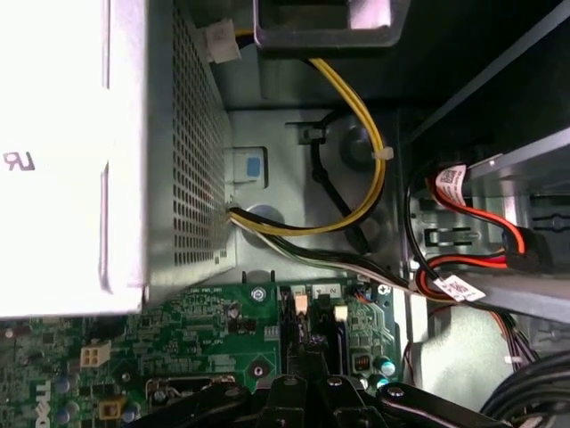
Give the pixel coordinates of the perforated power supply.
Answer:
(53, 178)
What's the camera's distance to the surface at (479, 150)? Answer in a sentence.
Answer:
The range from the camera to the surface at (479, 150) is 5.8 inches.
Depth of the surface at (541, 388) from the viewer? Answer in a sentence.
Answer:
Looking through the camera, the surface at (541, 388) is about 5.9 inches away.
